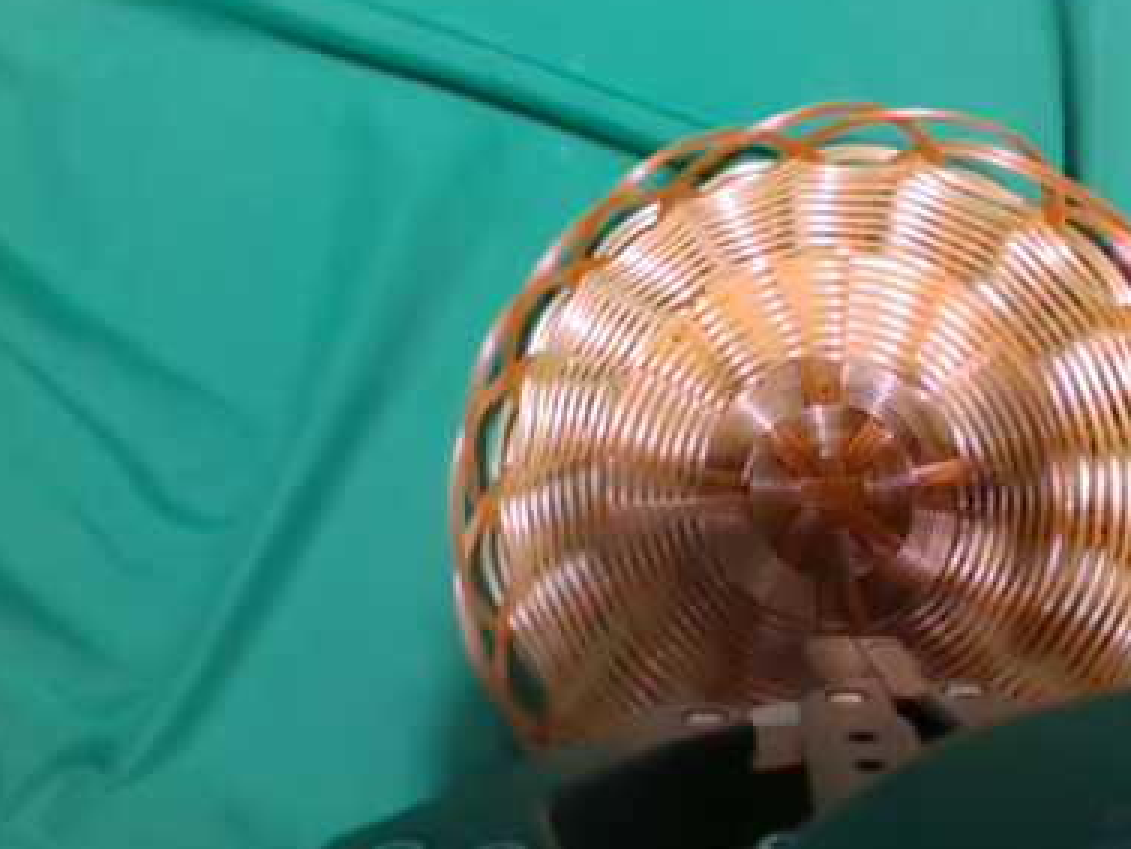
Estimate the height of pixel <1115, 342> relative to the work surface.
0.8 inches
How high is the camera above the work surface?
15.3 inches
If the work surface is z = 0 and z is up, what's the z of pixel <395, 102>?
0.0 inches
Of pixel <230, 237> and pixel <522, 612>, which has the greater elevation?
pixel <522, 612>
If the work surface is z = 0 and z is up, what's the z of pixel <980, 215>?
0.7 inches
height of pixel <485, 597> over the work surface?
0.7 inches
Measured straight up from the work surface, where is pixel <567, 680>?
0.9 inches
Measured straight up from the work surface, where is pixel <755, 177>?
0.7 inches
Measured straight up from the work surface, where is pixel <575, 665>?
0.8 inches
